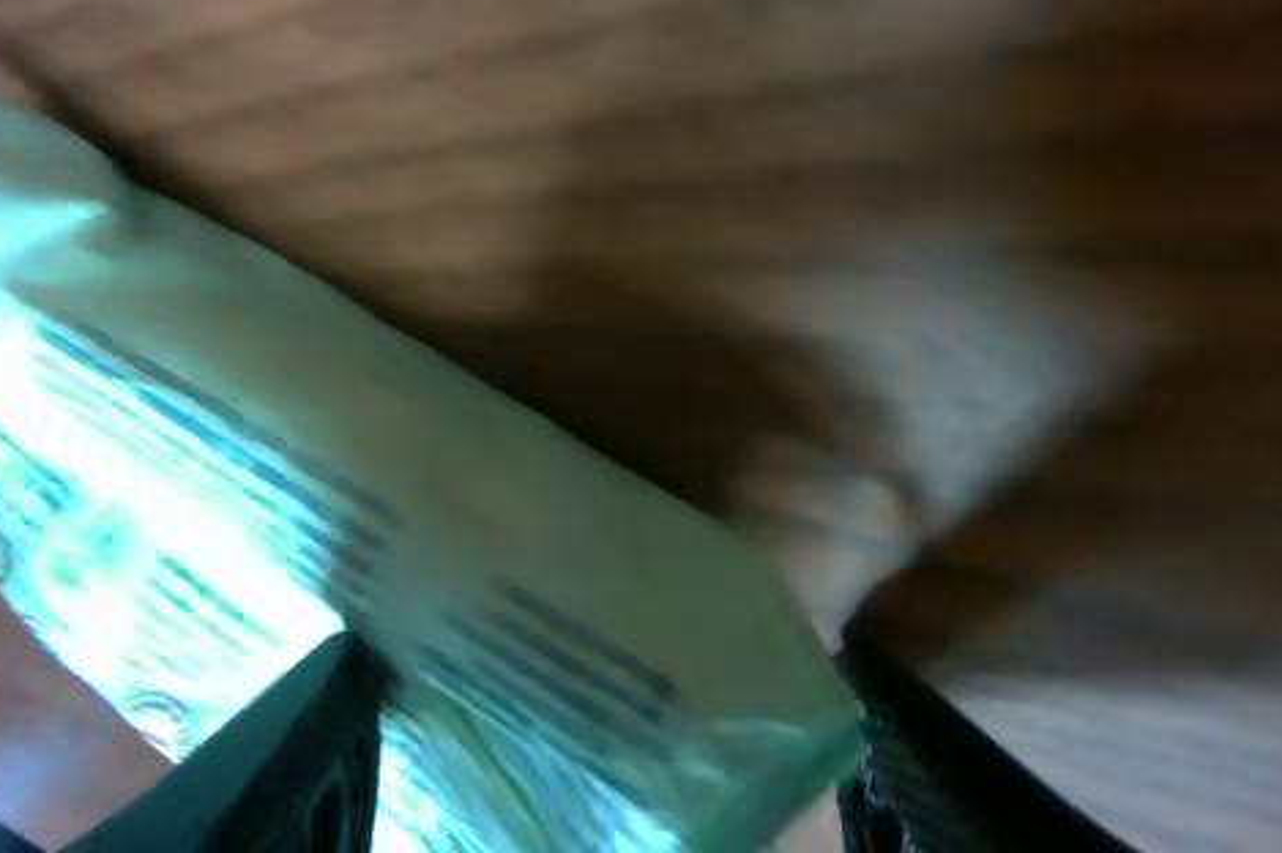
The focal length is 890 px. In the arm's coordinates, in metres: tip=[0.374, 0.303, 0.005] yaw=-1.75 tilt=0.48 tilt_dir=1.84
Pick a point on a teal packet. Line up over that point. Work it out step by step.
Teal packet: at (263, 485)
Where the gripper would land: (627, 682)
Gap right in the picture ≈ -0.038 m
Gap up in the picture ≈ 0.020 m
Picture right, in the arm's axes = (cos(yaw), sin(yaw)) = (cos(-1.75), sin(-1.75)) = (-0.178, -0.984)
Picture up, in the arm's axes = (-sin(yaw), cos(yaw)) = (0.984, -0.178)
Move = gap right × picture right + gap up × picture up = -0.038 × (-0.178, -0.984) + 0.020 × (0.984, -0.178) = (0.026, 0.034) m
Goal = tip + move = (0.374, 0.303) + (0.026, 0.034) = (0.400, 0.337) m
Distance to move = √(0.026² + 0.034²) = 0.043 m
Lined up to begin with (within 0.02 m)? 0.043 ≥ 0.02, so no
